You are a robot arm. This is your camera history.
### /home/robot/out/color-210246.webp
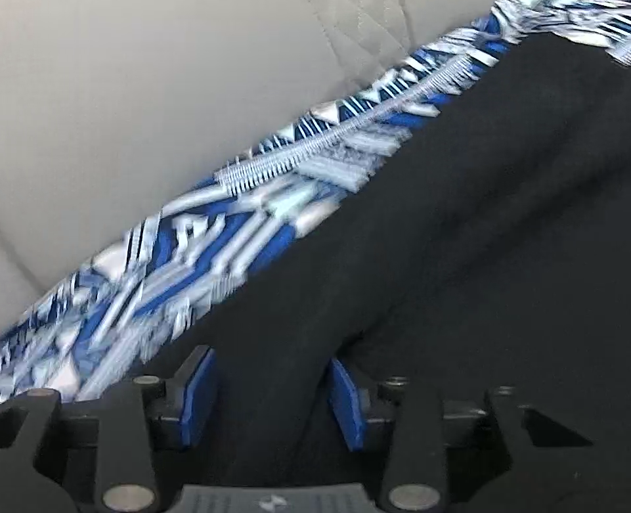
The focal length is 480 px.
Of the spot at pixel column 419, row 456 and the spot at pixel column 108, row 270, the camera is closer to the spot at pixel column 419, row 456.
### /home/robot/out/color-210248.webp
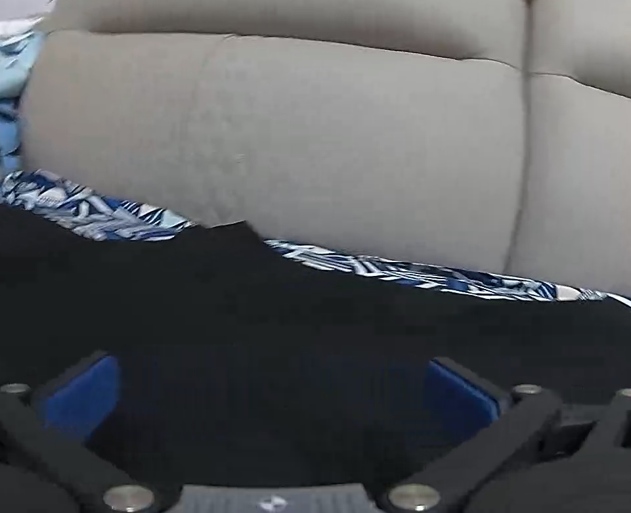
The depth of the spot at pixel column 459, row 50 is fifty-three centimetres.
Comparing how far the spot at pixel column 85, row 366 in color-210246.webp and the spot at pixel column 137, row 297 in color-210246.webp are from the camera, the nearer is the spot at pixel column 85, row 366 in color-210246.webp.
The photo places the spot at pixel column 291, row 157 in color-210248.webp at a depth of fifty-one centimetres.
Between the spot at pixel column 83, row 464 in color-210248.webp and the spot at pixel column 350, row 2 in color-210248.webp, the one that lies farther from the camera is the spot at pixel column 350, row 2 in color-210248.webp.
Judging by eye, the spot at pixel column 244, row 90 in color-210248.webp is fifty-two centimetres from the camera.
